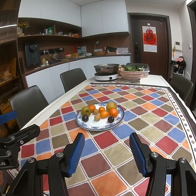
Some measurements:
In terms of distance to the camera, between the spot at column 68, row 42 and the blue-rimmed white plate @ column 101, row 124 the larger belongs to the spot at column 68, row 42.
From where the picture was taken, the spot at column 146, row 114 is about 43 centimeters away.
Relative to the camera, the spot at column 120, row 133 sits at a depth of 35 centimeters.
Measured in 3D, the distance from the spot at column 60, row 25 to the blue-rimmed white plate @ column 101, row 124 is 197 centimeters.
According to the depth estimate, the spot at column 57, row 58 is 166 centimeters from the camera.
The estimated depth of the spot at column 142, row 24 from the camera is 181 centimeters.
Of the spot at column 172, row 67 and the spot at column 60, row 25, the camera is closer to the spot at column 60, row 25.
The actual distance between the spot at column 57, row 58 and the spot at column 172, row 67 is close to 238 centimeters.
